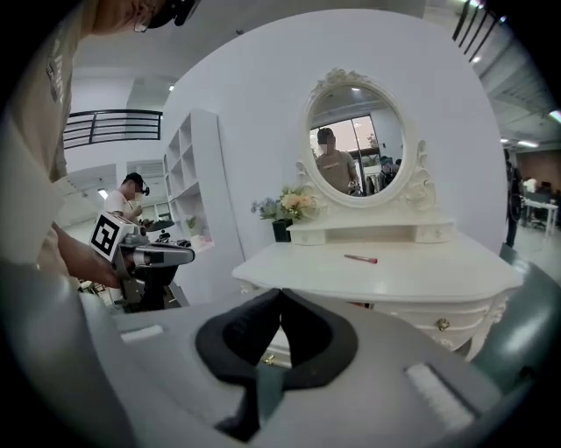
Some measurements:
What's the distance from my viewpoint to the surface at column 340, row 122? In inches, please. 21.4 inches.
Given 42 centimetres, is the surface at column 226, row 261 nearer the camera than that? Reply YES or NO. NO.
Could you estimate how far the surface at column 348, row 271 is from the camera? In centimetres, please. 36.3 centimetres.
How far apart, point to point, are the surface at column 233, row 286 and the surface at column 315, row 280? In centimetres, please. 99.0 centimetres.
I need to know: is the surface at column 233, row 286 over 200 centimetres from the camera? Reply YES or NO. NO.
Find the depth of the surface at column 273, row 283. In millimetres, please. 387 millimetres.
